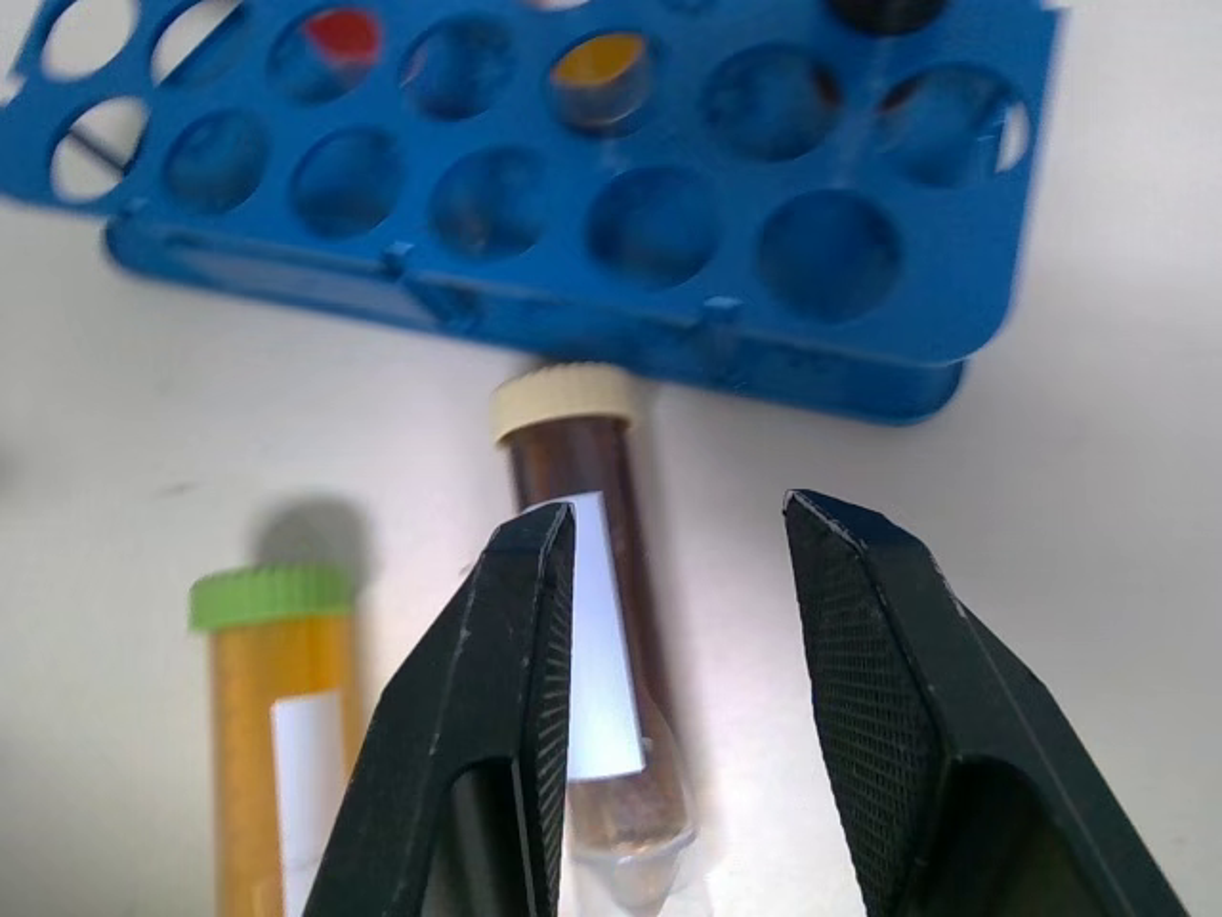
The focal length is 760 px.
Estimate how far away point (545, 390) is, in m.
0.172
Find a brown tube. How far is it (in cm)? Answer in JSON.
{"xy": [562, 415], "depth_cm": 16.8}
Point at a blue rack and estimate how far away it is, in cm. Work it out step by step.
Position in the image: (277, 153)
Opposite edges: (77, 211), (1024, 211)
Span in pixels = 1024 - 77 = 947 px
Actual span ≈ 20.7 cm
Depth = focal length × actual span / span in pixels = 760 × 20.7 / 947 = 16.6 cm
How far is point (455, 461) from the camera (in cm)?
19.7
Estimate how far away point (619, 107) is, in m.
0.162
